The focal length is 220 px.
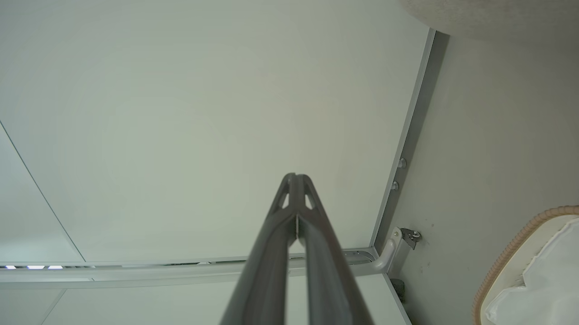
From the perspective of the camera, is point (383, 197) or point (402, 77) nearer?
point (402, 77)

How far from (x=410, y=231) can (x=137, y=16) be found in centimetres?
96.1

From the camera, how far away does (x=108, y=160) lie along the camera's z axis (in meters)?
0.636

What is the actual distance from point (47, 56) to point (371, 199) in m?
1.013

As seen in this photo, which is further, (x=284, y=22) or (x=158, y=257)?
(x=158, y=257)

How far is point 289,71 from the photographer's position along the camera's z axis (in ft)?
1.900

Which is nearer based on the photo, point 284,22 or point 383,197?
point 284,22

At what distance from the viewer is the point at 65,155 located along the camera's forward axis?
61.3 cm

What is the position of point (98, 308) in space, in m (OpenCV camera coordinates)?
(-0.595, 0.460, 0.656)

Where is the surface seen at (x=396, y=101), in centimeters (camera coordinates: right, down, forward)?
(30.8, -17.4, 63.7)

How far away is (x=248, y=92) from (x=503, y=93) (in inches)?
22.74

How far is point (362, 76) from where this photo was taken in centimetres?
59.6

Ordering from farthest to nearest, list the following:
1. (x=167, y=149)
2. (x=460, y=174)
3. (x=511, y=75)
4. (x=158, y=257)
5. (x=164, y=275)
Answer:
1. (x=158, y=257)
2. (x=164, y=275)
3. (x=167, y=149)
4. (x=460, y=174)
5. (x=511, y=75)

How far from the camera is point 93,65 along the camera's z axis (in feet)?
1.699

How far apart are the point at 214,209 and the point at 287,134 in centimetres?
36.5

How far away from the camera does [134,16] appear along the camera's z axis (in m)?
0.487

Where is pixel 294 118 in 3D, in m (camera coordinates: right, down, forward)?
(0.014, -0.126, 0.642)

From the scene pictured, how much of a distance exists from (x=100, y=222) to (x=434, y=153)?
3.638 feet

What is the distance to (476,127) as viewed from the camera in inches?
20.10

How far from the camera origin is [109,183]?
67.2cm

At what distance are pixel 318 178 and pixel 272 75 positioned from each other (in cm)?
35.8

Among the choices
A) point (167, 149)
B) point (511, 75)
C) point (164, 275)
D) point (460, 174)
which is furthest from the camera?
point (164, 275)

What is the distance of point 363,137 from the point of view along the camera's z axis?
0.687m
